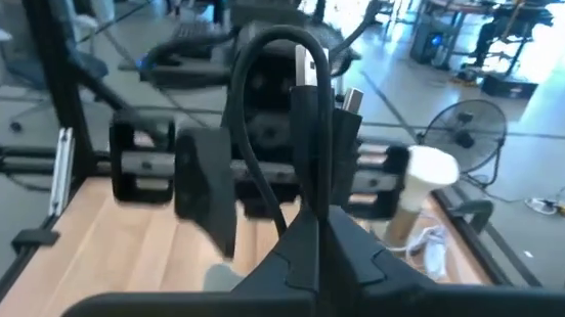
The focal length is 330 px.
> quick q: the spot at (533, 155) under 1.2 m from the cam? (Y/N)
N
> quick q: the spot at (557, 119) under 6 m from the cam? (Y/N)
Y
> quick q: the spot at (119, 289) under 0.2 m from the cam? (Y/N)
N
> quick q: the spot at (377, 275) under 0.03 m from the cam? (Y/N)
N
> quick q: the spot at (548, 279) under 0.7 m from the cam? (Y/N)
N
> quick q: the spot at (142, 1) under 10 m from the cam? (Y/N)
Y
